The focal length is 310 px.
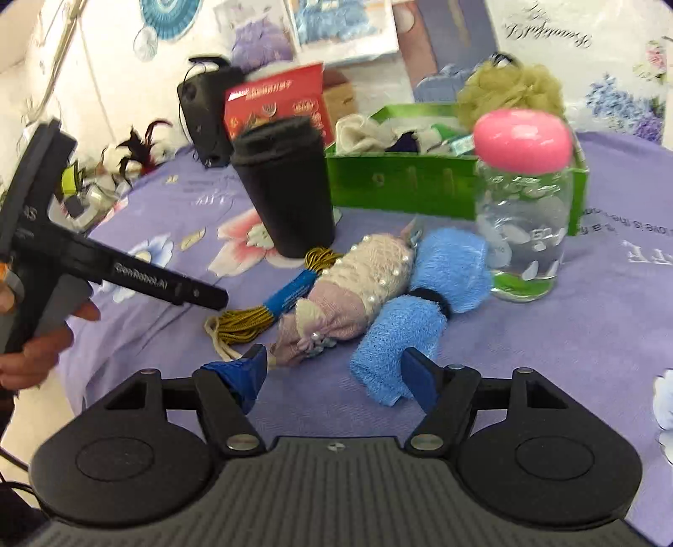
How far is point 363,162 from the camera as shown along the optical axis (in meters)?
0.303

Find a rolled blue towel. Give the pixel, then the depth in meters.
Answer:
(420, 306), 0.171 meters

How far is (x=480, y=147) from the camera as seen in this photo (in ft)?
0.536

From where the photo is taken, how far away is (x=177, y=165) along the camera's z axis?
0.733 meters

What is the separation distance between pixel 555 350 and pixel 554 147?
12.2cm

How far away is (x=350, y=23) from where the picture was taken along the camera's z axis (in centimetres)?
42.1

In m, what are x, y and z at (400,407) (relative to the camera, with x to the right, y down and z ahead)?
(0.036, 0.075, 0.162)

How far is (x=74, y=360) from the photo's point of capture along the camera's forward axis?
0.242m

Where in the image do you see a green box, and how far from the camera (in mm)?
(403, 185), 299 mm

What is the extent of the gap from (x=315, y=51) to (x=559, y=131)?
20.44 inches

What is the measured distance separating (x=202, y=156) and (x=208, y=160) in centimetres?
2.6

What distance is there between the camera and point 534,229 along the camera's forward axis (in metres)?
0.164

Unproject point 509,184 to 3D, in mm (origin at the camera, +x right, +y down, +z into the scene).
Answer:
(101, -53, 158)

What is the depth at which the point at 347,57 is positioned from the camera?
0.466m

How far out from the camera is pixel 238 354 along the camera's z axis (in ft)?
0.682

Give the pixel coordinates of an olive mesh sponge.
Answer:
(509, 92)

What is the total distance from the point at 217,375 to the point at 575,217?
0.293 metres

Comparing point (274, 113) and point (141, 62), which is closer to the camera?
point (274, 113)

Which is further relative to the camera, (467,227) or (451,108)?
(451,108)

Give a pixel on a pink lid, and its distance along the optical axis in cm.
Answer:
(523, 142), 13.7 cm

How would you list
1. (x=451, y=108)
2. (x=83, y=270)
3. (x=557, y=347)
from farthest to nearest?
(x=451, y=108) > (x=557, y=347) > (x=83, y=270)
